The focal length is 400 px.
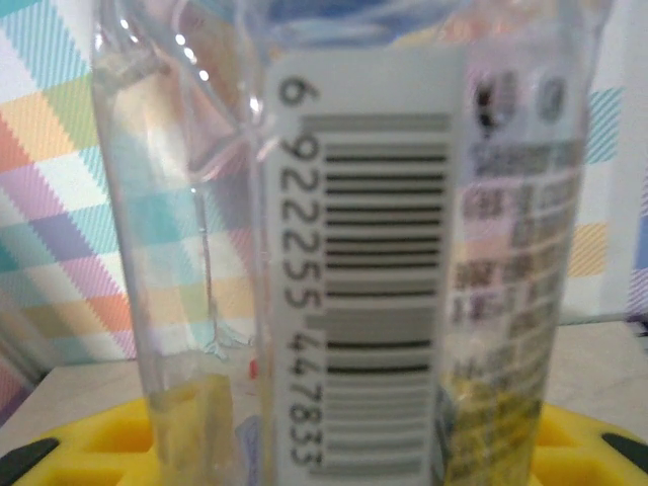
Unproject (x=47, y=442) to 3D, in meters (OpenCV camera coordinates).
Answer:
(-0.043, 0.031, 0.062)

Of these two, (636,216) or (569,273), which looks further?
(569,273)

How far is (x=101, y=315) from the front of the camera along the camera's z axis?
2.551ft

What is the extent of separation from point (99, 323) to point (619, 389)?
0.87 metres

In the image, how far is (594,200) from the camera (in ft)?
1.67

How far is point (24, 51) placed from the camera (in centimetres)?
51.4

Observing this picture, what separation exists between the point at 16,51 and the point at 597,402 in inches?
34.32

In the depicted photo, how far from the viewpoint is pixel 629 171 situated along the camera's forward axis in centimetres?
48.3

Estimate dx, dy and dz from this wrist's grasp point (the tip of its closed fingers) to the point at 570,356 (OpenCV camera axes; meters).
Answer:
(0.354, 0.124, 0.465)

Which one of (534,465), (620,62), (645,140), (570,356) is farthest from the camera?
(570,356)

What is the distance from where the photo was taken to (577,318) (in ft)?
2.00

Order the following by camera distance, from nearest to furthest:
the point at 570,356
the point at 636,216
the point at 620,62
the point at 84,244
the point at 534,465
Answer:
the point at 534,465 < the point at 620,62 < the point at 636,216 < the point at 570,356 < the point at 84,244

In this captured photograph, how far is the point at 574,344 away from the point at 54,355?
1.01m

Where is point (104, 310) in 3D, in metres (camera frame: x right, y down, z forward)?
(-0.417, 0.128, 0.769)

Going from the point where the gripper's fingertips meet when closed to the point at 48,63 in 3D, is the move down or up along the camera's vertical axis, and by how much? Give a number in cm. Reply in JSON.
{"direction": "up", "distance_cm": 27.3}

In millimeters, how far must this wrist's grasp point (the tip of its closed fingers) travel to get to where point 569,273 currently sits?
599

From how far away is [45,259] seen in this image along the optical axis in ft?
2.36

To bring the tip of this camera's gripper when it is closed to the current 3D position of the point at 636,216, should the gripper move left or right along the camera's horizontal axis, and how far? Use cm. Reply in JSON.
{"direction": "right", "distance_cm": 41.0}

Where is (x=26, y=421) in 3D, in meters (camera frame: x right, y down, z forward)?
(-0.564, 0.342, 0.760)

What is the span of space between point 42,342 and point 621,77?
1.10m

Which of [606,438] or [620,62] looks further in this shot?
[620,62]

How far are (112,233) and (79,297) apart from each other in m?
0.20

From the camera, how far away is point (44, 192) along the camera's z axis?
63.6 centimetres

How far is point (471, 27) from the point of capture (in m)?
0.21

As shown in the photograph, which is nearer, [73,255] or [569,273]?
[569,273]

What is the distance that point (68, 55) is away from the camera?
0.51 meters
